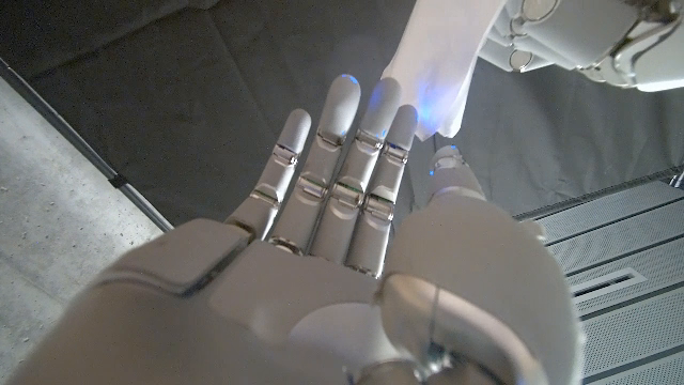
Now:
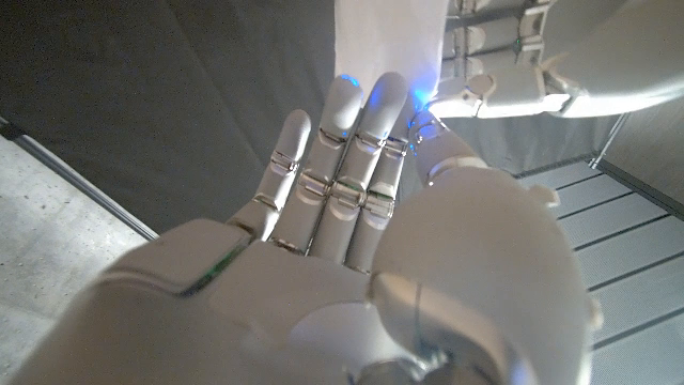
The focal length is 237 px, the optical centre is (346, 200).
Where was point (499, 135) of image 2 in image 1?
[548, 154]
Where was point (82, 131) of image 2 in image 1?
[167, 177]
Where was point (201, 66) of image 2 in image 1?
[260, 117]
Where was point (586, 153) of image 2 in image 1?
[663, 170]
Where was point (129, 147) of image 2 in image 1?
[200, 188]
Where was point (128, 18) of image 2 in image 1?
[209, 86]
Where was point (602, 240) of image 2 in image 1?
out of view
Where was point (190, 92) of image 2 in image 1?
[251, 139]
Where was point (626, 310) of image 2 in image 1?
out of view
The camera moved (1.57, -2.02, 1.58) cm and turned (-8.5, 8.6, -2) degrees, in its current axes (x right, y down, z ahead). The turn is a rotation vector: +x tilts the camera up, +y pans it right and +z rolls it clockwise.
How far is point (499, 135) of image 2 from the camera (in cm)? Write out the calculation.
Same point in image 1: (548, 154)
Lens distortion: small
With the camera's turn undone = (548, 154) rotated by (8.5, -8.6, 2) degrees = (501, 129)
Shift in y = 129 - 135 = -6 px, too small to triangulate
Estimated depth ≈ 73.0 cm
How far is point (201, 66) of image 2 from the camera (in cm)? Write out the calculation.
Same point in image 1: (260, 117)
Lens distortion: small, but non-square pixels can throw off triangulation
Estimated depth ≈ 45.5 cm
